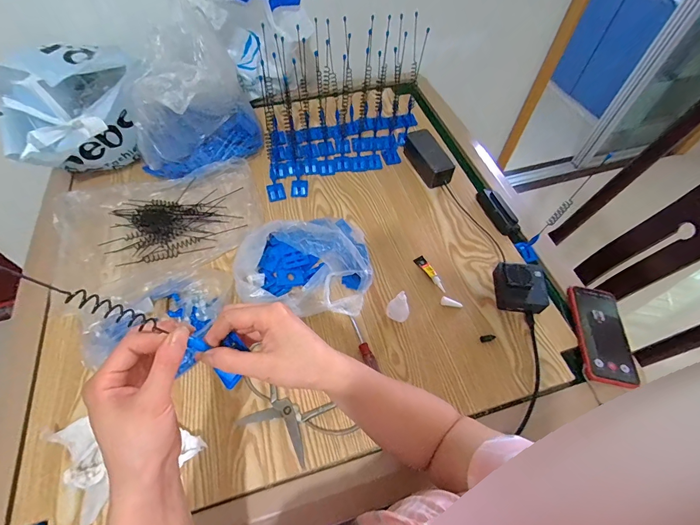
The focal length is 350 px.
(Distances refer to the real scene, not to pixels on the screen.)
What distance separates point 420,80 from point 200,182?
0.64 metres

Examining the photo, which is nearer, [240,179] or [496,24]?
[240,179]

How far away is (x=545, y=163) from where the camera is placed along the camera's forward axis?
7.030ft

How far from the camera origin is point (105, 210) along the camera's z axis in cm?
67.8

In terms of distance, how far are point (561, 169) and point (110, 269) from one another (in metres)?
2.31

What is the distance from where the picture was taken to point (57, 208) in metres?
0.65

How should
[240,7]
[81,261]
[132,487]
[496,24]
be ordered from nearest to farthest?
1. [132,487]
2. [81,261]
3. [240,7]
4. [496,24]

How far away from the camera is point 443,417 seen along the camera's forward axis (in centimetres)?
39.6

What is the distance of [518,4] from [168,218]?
4.112ft

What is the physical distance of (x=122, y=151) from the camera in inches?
27.96

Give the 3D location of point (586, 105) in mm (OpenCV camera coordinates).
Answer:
(1564, -1040, 2299)

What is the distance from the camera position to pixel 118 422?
24.6 cm

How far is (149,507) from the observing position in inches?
9.88

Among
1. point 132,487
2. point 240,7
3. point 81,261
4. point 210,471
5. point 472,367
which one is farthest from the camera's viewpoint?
point 240,7

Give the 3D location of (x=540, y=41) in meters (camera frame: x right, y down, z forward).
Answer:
(0.617, -0.718, 1.130)

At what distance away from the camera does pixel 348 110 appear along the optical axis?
31.00 inches

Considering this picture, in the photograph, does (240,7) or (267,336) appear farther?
(240,7)

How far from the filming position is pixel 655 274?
0.98 m

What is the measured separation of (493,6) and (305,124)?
928 mm

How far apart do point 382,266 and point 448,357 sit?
0.19m

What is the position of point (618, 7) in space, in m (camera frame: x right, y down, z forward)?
(1.465, -1.391, 1.898)

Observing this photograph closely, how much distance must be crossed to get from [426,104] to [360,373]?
0.79m

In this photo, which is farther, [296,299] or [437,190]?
[437,190]
